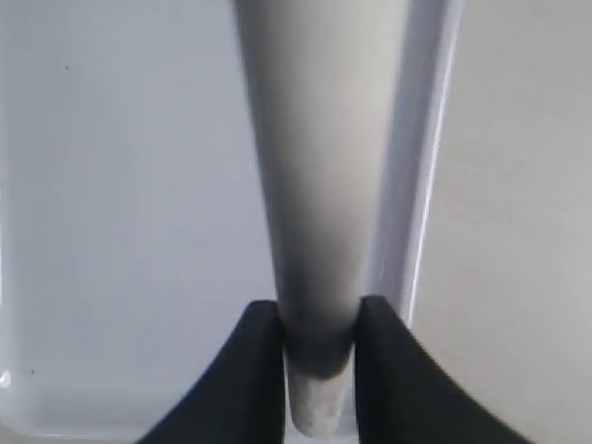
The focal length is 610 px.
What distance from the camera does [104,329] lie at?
0.942 ft

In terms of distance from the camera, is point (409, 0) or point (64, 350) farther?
point (64, 350)

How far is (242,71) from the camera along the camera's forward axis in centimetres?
24.7

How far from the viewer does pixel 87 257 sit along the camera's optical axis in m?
0.27

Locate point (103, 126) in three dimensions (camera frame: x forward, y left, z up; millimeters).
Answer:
(254, 80, 40)

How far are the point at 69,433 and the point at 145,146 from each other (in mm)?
148

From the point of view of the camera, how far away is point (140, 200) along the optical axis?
0.874 feet

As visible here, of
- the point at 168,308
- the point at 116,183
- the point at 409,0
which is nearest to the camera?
the point at 409,0

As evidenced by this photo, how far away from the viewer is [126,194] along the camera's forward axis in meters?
0.27

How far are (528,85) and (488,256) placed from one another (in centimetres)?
7.9

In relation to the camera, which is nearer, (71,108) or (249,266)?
(71,108)

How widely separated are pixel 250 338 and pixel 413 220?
0.18m

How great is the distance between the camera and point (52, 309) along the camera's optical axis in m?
0.28

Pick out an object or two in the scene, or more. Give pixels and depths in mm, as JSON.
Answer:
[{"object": "tray", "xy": [100, 151], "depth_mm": 258}]

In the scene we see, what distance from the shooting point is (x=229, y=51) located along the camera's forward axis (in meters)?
0.24

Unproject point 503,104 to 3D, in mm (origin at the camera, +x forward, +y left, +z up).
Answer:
(257, -89, 50)

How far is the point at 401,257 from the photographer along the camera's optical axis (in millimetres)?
280

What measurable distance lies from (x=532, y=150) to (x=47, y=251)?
21.7 cm
